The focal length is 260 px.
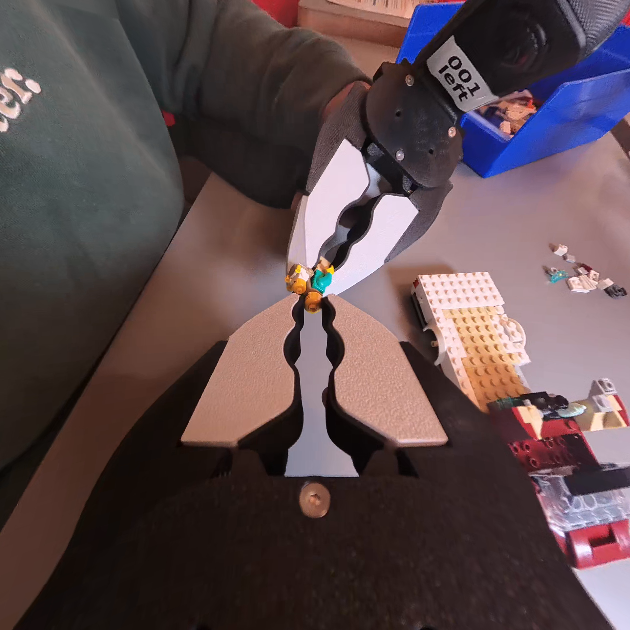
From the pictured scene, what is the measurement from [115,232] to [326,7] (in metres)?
0.648

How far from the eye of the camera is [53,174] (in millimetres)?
153

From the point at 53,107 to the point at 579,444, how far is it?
1.192 ft

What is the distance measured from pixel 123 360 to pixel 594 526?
0.290 meters

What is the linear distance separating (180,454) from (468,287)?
0.231 metres

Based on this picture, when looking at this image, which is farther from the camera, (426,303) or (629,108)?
(629,108)

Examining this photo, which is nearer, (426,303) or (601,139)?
(426,303)

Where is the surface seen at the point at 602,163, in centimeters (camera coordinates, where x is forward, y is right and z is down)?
(37.9, 41.2, -21.7)

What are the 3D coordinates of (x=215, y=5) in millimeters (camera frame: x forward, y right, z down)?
(238, -90, -278)

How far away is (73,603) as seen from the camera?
1.51 inches

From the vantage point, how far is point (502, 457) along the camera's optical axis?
0.198 feet

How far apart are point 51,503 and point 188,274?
166 millimetres

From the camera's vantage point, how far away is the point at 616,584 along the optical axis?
152 millimetres

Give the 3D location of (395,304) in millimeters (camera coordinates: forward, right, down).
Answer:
(231, 70, -9)

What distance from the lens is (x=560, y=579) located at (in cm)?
4.3

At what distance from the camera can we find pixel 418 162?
163mm

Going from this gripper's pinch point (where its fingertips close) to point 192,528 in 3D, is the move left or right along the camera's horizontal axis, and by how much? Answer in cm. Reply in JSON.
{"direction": "left", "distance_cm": 2.1}

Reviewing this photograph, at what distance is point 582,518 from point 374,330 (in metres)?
0.146

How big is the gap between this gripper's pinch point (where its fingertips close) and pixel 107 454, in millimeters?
157

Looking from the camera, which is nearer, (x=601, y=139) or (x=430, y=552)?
(x=430, y=552)

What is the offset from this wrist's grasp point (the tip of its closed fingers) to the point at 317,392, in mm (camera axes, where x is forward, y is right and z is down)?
(45, 2, 64)

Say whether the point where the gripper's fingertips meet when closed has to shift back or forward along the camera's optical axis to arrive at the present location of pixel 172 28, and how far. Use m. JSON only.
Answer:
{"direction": "forward", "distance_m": 0.090}

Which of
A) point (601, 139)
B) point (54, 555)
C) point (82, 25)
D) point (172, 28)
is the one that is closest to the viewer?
point (54, 555)

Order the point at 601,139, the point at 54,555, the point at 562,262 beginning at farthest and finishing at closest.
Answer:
1. the point at 601,139
2. the point at 562,262
3. the point at 54,555

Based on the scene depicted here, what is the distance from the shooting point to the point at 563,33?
9.5 centimetres

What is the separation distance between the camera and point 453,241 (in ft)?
0.906

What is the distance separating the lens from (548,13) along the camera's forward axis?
0.306ft
